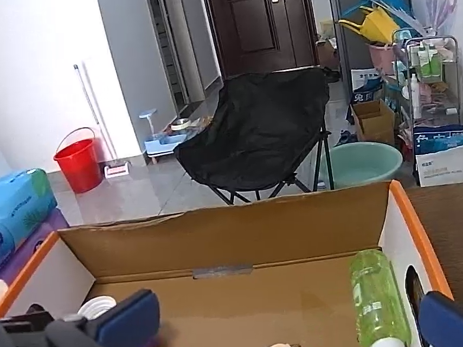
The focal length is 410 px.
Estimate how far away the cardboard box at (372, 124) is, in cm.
219.0
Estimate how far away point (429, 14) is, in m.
2.004
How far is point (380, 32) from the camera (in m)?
2.226
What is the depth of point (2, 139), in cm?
268.2
